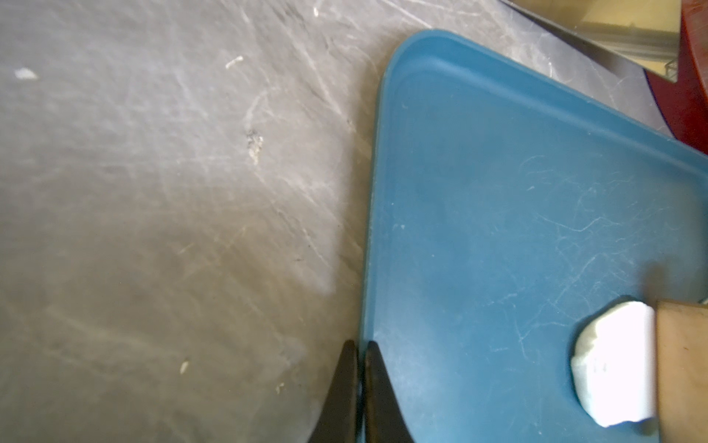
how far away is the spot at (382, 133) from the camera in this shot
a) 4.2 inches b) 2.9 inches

a)

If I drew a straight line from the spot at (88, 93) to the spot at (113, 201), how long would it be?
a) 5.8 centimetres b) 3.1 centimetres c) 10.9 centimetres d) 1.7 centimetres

b)

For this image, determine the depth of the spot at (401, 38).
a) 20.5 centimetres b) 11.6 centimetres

b)

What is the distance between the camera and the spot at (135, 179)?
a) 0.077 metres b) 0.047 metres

a)

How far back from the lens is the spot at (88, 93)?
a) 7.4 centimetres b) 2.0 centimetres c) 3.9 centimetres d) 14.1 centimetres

a)

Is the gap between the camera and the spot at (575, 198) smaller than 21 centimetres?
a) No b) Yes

b)

